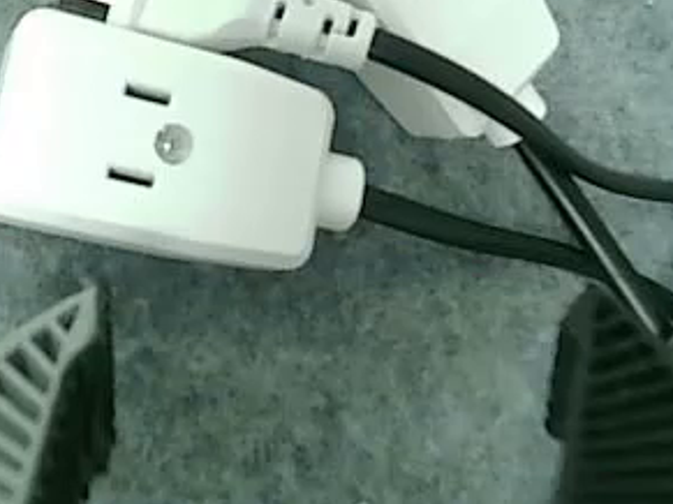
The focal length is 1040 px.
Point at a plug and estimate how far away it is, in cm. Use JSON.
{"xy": [130, 139], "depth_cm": 14.7}
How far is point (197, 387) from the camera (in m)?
0.163
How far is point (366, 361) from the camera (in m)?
0.172
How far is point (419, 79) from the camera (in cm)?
16.0
